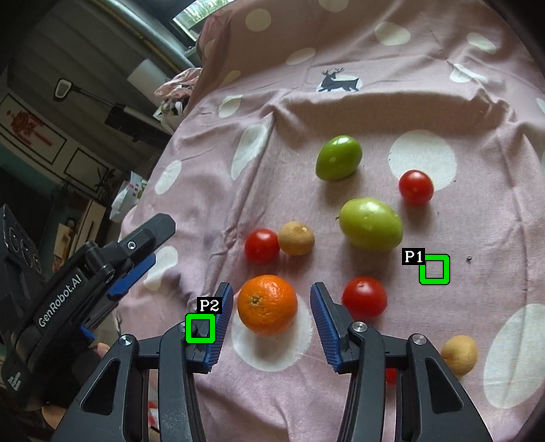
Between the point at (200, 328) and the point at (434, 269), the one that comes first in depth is the point at (200, 328).
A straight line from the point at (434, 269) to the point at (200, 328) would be 14.5 cm long.
